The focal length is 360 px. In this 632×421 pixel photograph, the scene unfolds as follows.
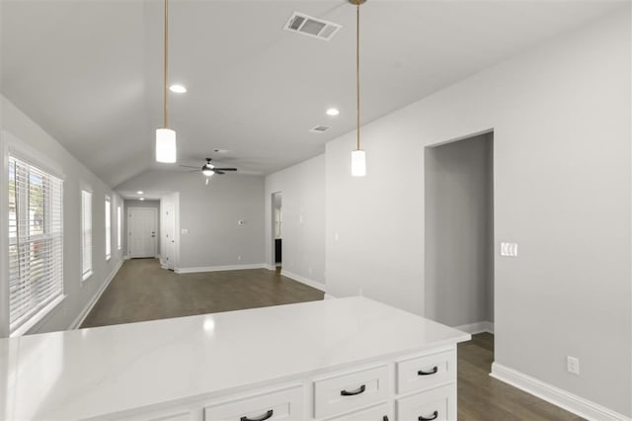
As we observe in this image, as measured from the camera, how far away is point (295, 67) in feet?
10.6

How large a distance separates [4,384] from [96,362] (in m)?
0.28

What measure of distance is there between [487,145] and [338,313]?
3448 mm

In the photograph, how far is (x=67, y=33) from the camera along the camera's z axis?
6.57 ft

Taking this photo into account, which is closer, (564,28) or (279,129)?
(564,28)

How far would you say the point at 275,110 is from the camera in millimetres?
4453

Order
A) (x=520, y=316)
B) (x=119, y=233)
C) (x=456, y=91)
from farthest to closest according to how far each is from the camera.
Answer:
(x=119, y=233) > (x=456, y=91) > (x=520, y=316)

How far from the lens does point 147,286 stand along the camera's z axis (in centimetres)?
785

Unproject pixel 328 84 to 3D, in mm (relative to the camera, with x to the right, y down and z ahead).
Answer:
(125, -1278, 3609)

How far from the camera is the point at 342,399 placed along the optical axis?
149cm

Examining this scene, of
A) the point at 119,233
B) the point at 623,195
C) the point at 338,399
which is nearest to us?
the point at 338,399

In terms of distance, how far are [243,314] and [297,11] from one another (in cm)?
197

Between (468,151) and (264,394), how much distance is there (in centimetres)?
399

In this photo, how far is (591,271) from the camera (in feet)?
8.29

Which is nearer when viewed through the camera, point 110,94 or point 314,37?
point 314,37

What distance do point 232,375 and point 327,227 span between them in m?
4.97

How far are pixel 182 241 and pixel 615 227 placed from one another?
30.3 ft

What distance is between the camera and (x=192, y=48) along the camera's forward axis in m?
2.78

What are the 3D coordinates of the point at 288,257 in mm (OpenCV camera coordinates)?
(-681, 1177, 8922)

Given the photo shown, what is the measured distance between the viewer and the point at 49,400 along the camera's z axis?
44.9 inches

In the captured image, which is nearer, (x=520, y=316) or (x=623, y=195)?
(x=623, y=195)

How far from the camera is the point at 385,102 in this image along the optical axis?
4176mm

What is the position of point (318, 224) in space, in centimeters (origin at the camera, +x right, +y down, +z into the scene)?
(5, 30, 750)
